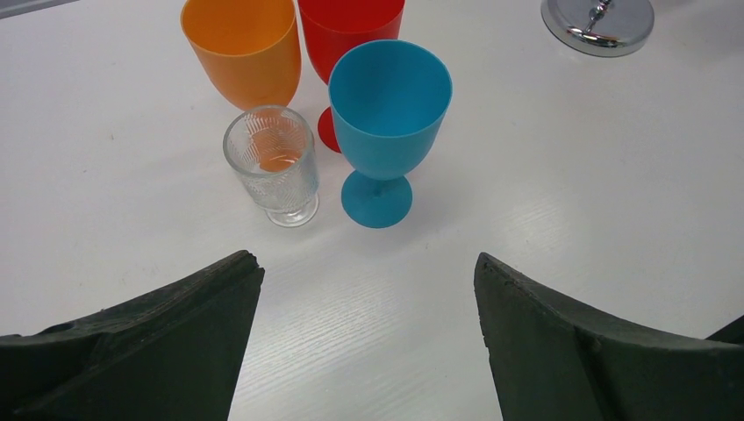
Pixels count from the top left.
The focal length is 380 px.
### From the camera's viewpoint, should the blue goblet be moved right or left to close the sideways gap to the orange cup? Format: JSON
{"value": "left"}

### If a vertical line is drawn on the image halfway between the blue goblet and the orange cup, is the orange cup to its right or left? Format: JSON
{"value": "left"}

